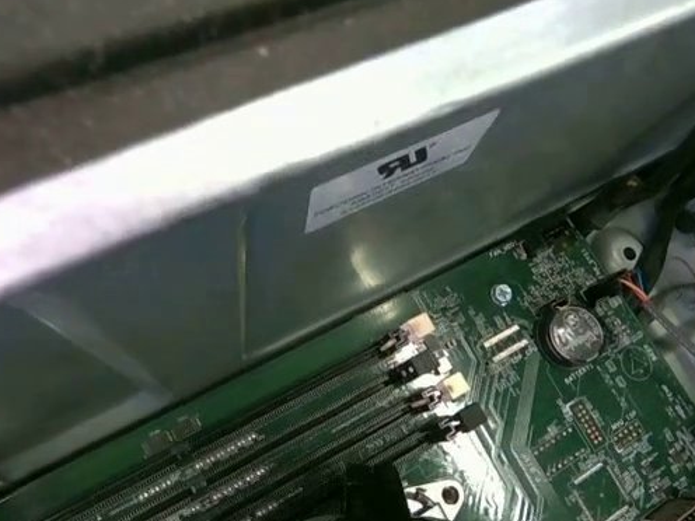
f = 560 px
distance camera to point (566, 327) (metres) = 0.192
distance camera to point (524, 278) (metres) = 0.202
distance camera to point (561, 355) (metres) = 0.188
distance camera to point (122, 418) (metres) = 0.157
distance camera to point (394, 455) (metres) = 0.172
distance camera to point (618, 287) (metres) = 0.200
